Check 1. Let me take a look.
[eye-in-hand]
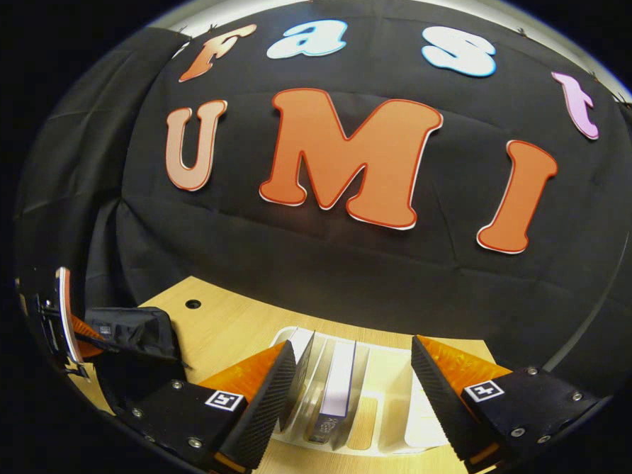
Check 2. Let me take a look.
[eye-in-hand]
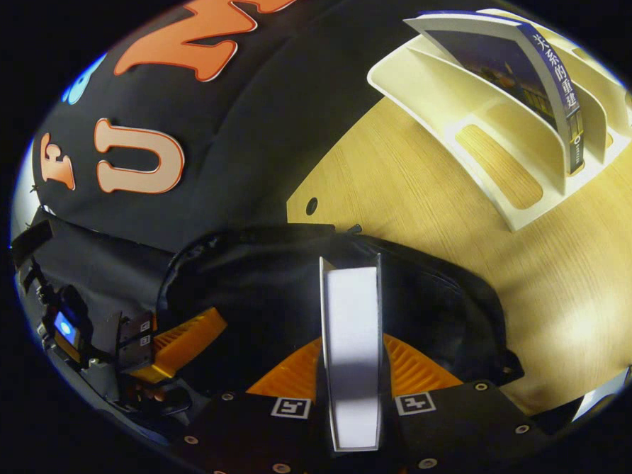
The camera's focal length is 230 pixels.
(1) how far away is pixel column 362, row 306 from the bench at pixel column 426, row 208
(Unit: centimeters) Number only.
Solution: 27.2
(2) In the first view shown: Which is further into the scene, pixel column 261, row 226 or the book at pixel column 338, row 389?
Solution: pixel column 261, row 226
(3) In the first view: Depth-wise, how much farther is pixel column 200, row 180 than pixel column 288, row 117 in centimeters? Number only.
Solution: 13.9
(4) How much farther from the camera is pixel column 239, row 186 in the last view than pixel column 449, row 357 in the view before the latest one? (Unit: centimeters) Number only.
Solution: 57.6
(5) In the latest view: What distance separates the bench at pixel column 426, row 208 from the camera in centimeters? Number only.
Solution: 32.9
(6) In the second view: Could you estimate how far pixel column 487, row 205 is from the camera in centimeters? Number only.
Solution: 23.9
